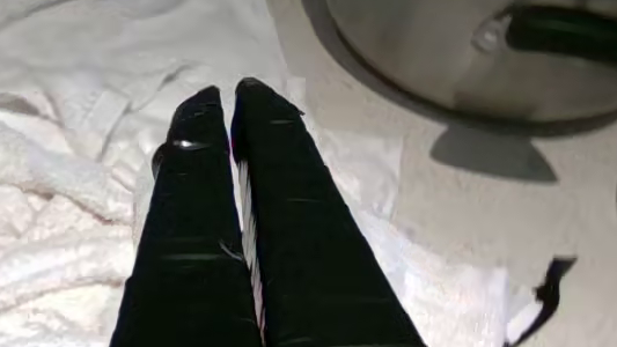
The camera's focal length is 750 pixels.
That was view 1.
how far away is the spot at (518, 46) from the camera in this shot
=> 15.7 inches, roughly.
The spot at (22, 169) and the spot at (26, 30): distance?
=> Just about 5.0 inches.
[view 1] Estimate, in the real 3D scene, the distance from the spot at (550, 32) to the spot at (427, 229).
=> 4.5 inches or so.
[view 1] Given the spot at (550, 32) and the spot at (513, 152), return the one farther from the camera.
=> The spot at (513, 152), by depth.
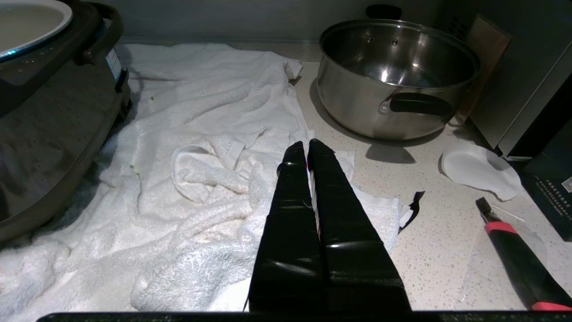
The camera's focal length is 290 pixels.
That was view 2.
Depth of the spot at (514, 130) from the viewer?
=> 14.7 inches.
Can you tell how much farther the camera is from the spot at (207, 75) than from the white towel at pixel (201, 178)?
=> It's 7.2 inches farther away.
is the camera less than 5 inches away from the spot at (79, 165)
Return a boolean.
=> false
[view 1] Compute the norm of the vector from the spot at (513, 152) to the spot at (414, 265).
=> Approximately 4.7 inches.
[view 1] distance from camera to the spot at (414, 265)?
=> Maybe 15.1 inches.
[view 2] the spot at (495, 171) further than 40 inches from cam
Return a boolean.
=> false
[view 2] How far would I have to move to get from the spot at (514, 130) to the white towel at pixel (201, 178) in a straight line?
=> They're about 16.1 inches apart.
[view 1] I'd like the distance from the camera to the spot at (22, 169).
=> Estimated at 14.4 inches.
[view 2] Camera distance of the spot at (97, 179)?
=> The depth is 14.6 inches.
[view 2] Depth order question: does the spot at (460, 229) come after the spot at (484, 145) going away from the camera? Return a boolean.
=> false
